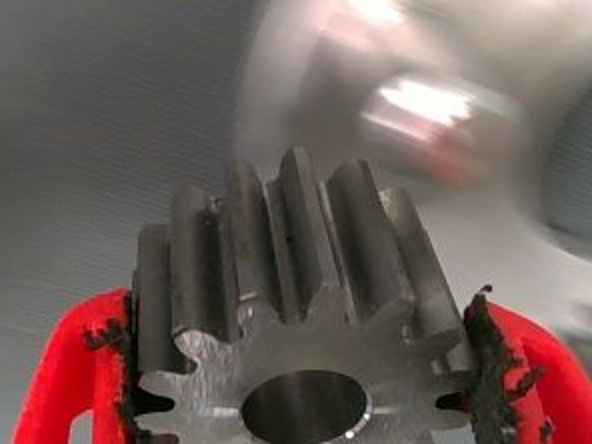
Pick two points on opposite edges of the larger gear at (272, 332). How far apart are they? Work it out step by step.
True size ≈ 3.5 cm
Edges: (141, 369), (447, 284)
Apparent size = √((447 − 141)² + (369 − 284)²) = 318 px
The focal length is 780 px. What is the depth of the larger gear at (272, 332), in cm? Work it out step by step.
Depth = focal length × true size ÷ apparent size = 780 × 3.5 ÷ 318 = 8.6 cm
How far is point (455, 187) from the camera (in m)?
0.13
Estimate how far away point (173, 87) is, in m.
0.12
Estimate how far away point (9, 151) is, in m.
0.13
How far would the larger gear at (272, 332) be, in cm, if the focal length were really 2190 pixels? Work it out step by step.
Depth = focal length × true size ÷ apparent size = 2190 × 3.5 ÷ 318 = 24.1 cm
